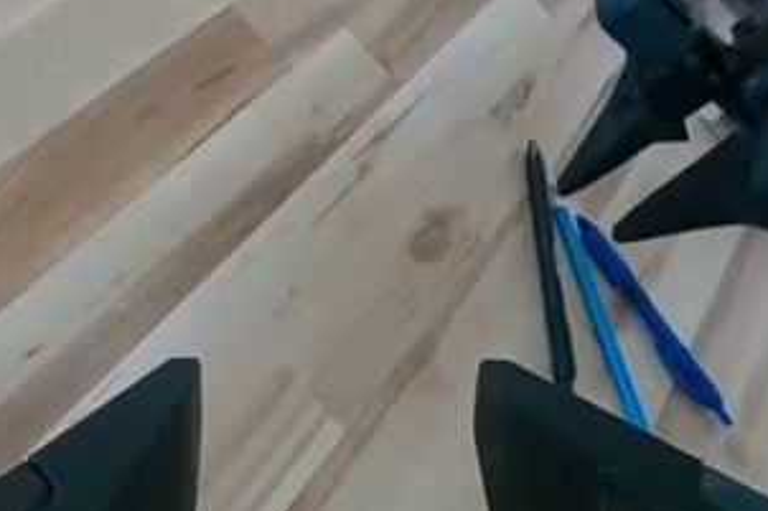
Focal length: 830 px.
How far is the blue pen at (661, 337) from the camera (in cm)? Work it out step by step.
True span ≈ 13.8 cm
Endpoints: (578, 221), (724, 425)
Span in the image = √((724 - 578)² + (425 - 221)²) = 251 px
Distance from the camera = focal length × true span / span in the image = 830 × 13.8 / 251 = 45.6 cm
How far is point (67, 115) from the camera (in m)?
0.344
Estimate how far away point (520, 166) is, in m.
0.455
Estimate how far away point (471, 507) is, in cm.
36.6
